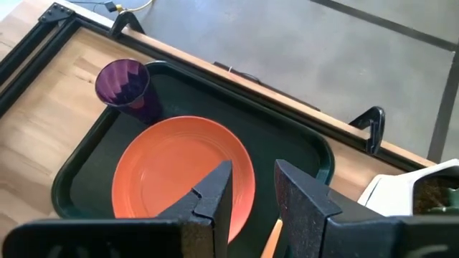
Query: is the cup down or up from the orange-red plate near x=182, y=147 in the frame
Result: up
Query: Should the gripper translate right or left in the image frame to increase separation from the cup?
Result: right
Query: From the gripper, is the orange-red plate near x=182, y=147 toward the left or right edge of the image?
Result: left
